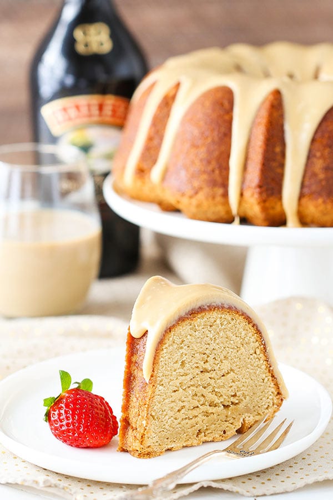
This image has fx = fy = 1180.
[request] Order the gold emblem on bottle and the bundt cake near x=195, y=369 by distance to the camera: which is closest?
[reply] the bundt cake
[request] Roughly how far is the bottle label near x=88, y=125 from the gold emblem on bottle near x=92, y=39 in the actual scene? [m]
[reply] 0.07 m
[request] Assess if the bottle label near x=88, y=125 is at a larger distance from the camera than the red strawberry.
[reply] yes
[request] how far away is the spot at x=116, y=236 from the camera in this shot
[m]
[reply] 0.98 m
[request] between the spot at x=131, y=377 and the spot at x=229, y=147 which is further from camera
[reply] the spot at x=229, y=147
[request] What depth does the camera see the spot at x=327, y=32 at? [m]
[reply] 1.17 m
